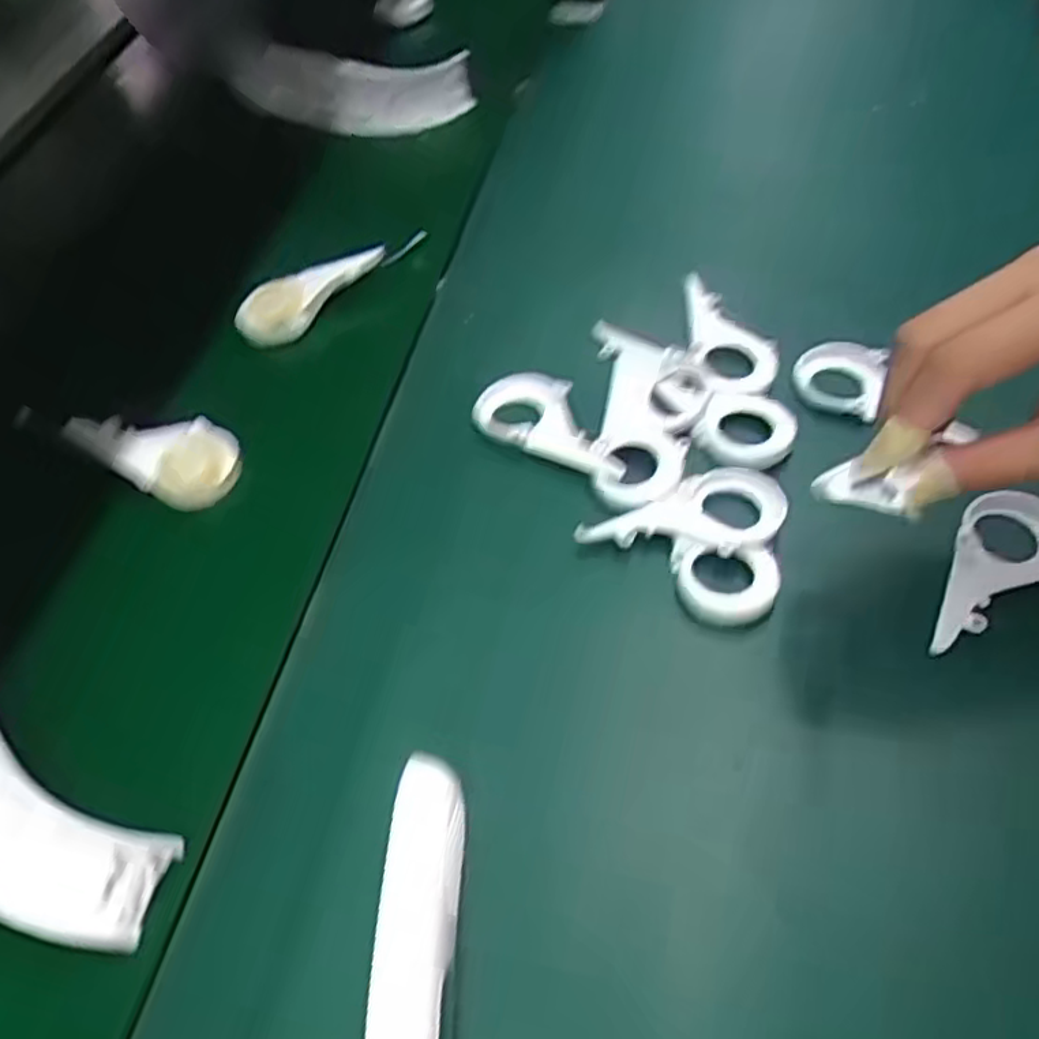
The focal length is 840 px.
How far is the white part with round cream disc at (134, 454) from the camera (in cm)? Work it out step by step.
Opposite edges: (25, 406), (213, 506)
Physical size ≈ 11.7 cm
Size in pixels = √((213 - 25)² + (506 - 406)²) = 213 px
Distance from the camera = focal length · physical size / size in pixels = 840 · 11.7 / 213 = 46.1 cm
